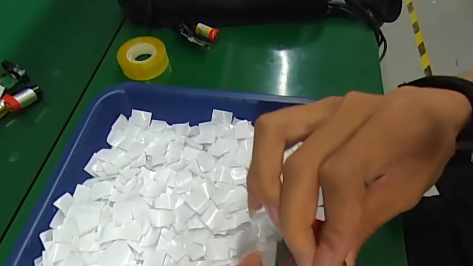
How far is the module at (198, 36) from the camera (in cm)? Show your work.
Endpoints: (178, 26), (217, 40)
True size ≈ 5.3 cm
Size in the image = √((217 − 178)² + (40 − 26)²) = 41 px
Focal length ≈ 310 px
Distance = focal length × true size ÷ size in the image = 310 × 5.3 ÷ 41 = 40.1 cm
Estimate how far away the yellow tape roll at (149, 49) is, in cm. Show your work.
Endpoints: (116, 58), (168, 58)
True size ≈ 6.3 cm
Size in the image = 168 − 116 = 52 px
Distance = focal length × true size ÷ size in the image = 310 × 6.3 ÷ 52 = 37.6 cm
